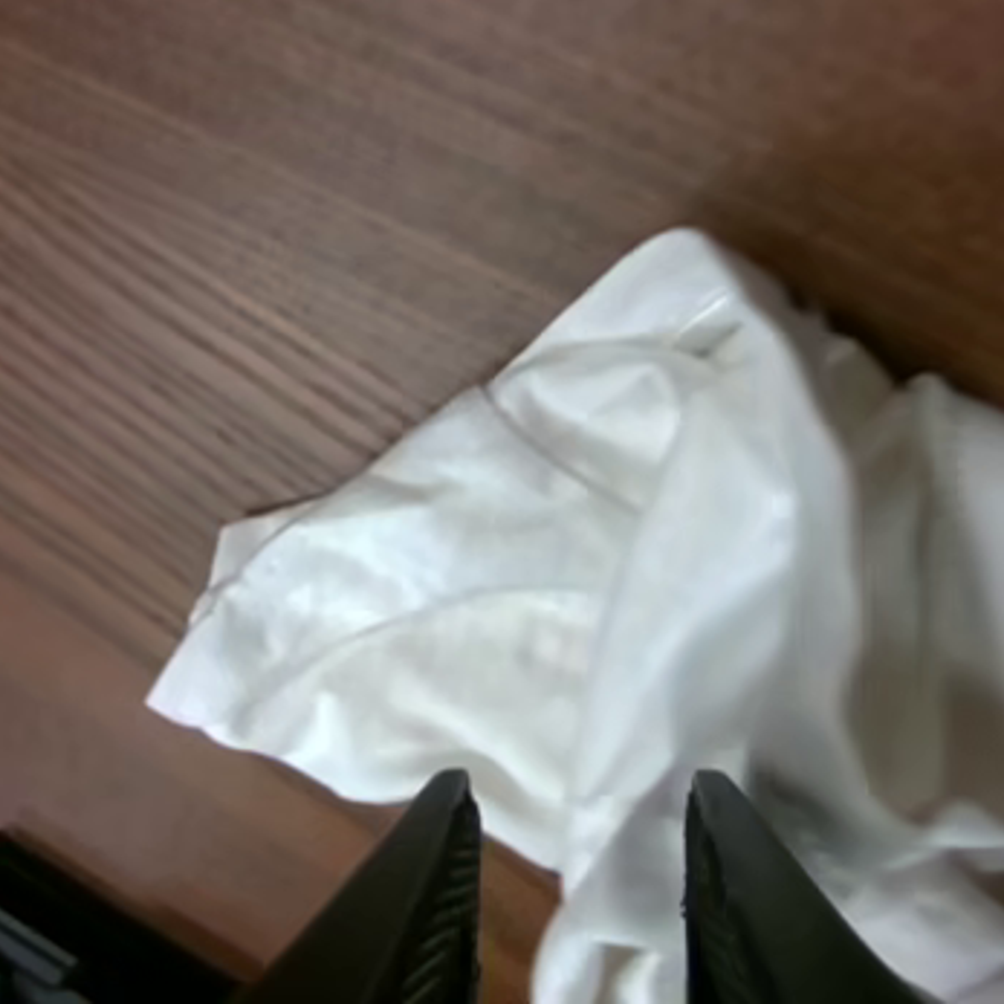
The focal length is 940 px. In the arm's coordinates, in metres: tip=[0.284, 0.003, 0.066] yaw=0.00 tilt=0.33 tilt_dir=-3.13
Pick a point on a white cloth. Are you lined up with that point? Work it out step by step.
White cloth: at (713, 554)
Going straight down, the gripper lands at: (681, 603)
Error right in the picture ~ 0.003 m
Error up in the picture ~ 0.007 m
Picture right, in the arm's axes = (cos(yaw), sin(yaw)) = (cos(0.00), sin(0.00)) = (1.000, 0.000)
Picture up, in the arm's axes = (-sin(yaw), cos(yaw)) = (0.000, 1.000)
Move = error right * picture right + error up * picture up = 0.003 * (1.000, 0.000) + 0.007 * (0.000, 1.000) = (0.003, 0.007) m
New position = tip + move = (0.284, 0.003) + (0.003, 0.007) = (0.287, 0.010) m
Length of the move = sqrt(0.003**2 + 0.007**2) = 0.008 m
Lined up (within 0.02 m)? 0.008 < 0.02, so yes
